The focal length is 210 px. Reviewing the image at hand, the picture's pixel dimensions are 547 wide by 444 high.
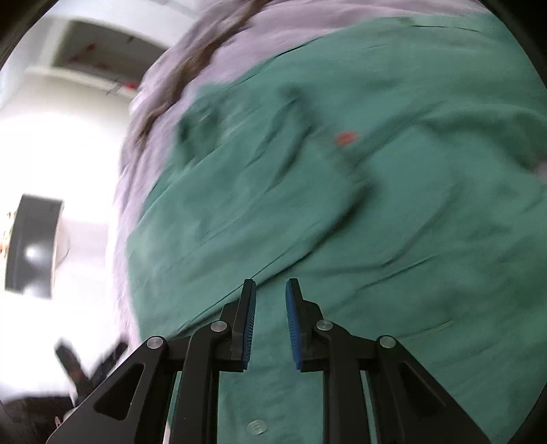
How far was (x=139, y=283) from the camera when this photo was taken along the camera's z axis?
1.038 feet

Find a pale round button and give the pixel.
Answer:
(257, 427)

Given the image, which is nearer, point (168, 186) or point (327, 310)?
point (327, 310)

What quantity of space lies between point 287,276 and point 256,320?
0.158 feet

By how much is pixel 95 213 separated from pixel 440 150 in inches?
69.95

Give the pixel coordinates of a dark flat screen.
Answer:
(32,243)

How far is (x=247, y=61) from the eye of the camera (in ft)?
0.729

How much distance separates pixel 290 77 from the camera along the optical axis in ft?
0.549

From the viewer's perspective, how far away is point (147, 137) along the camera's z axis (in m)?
0.520

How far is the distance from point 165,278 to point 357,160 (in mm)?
265

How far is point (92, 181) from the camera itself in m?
1.196

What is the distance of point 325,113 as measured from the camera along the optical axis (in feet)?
0.457

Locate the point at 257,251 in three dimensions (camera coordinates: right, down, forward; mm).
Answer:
(-9, 16, 177)

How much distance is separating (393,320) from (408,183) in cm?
7.7

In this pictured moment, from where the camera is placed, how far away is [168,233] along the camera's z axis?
0.878 ft

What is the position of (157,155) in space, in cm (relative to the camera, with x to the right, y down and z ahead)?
(-22.9, -15.9, 37.8)

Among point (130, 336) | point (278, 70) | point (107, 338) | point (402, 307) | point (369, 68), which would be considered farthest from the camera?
point (107, 338)

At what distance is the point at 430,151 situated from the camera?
0.089 m
